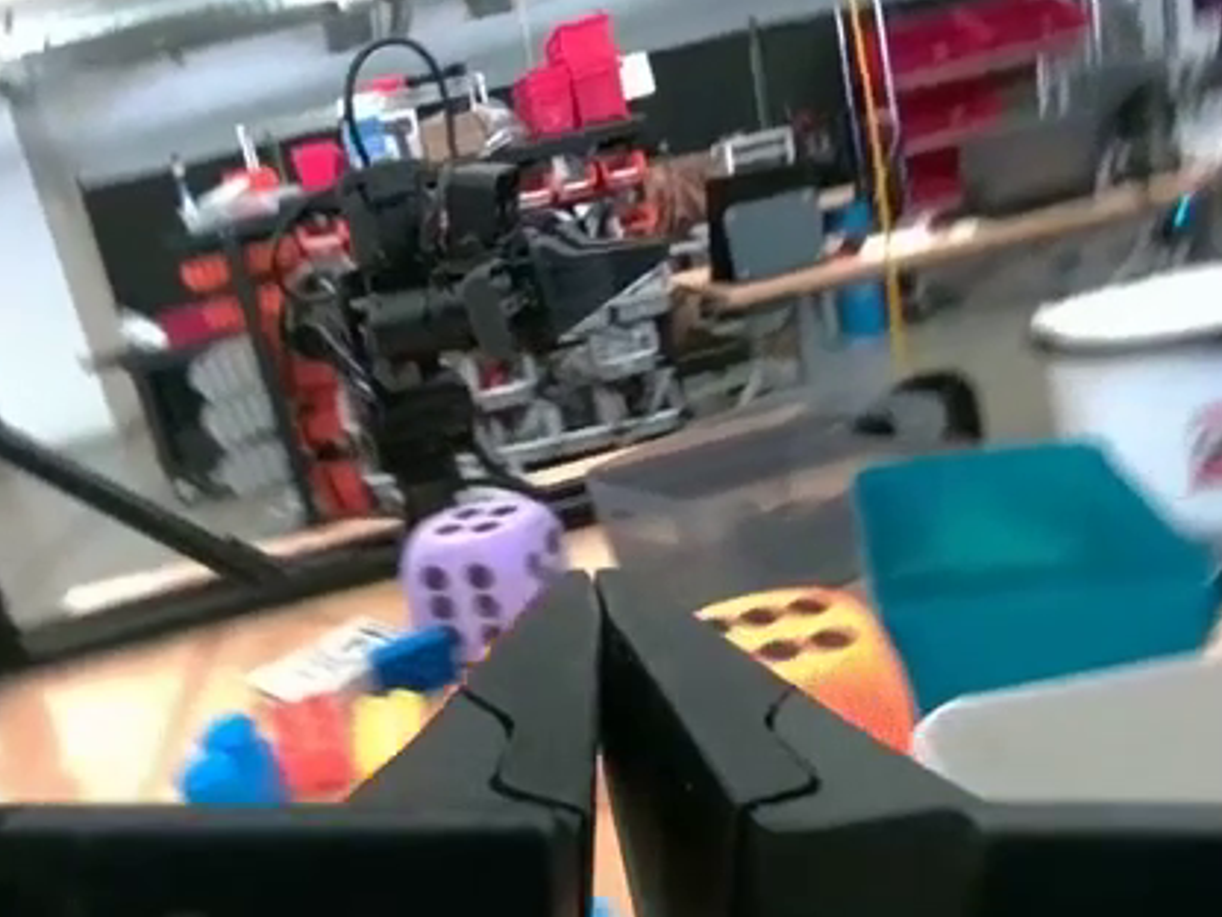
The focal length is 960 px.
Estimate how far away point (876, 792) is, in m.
0.06
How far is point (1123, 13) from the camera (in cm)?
382.7
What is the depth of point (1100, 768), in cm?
28.8
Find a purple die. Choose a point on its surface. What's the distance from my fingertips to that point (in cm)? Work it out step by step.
Where the fingertips would meet: pixel (588, 605), depth ≈ 10.9 cm
Purple die: pixel (480, 559), depth ≈ 54.4 cm
Ahead = object depth - fingertip depth = 54.4 - 10.9 = 43.5 cm
Right of the fingertips ≈ -1.9 cm
Down from the fingertips ≈ 4.8 cm
Distance = √(ahead² + right² + down²) = √(43.5² + (-1.9)² + 4.8²) = 43.8 cm
